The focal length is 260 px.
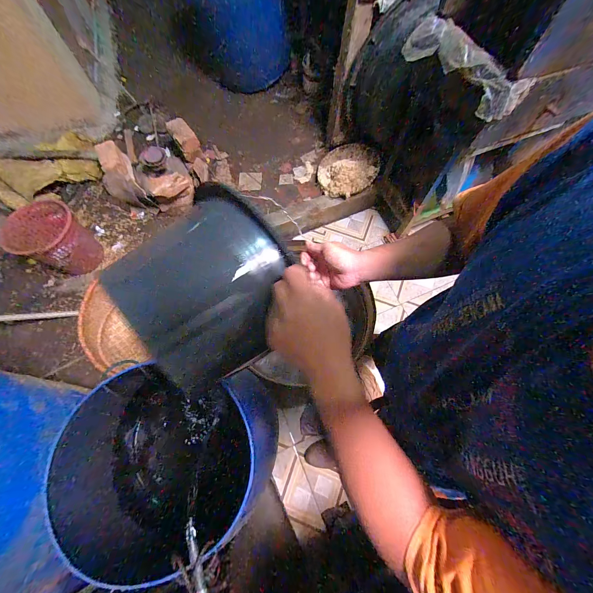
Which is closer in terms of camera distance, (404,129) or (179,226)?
(404,129)

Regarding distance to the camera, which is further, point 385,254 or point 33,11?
point 33,11

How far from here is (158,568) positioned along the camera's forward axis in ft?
1.588

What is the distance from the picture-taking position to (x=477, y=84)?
71.0 centimetres

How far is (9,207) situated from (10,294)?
48.8cm

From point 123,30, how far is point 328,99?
1.502 m

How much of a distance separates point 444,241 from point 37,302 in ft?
5.654

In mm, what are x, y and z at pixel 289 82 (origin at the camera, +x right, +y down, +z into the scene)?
(-42, -1268, 1526)

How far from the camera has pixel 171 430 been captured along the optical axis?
2.300 feet

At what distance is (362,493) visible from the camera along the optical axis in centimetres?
26.6

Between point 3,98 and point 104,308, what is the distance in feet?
4.850

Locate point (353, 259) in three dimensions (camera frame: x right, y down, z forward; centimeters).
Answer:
(10.2, -6.6, 45.6)

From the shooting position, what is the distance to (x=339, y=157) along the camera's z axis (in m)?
1.526

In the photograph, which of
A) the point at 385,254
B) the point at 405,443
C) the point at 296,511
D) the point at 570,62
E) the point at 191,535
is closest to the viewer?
the point at 405,443

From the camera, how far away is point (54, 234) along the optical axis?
1287 millimetres

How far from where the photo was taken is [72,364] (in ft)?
3.692

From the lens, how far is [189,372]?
81.6 centimetres

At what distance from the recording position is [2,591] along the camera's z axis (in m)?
0.549

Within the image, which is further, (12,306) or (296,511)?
(12,306)

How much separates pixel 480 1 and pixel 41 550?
1804 millimetres

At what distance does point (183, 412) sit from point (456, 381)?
71.5cm

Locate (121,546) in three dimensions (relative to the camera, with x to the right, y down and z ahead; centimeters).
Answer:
(-34.4, 49.2, 50.5)

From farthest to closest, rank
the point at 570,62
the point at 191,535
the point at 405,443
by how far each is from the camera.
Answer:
the point at 570,62 → the point at 191,535 → the point at 405,443
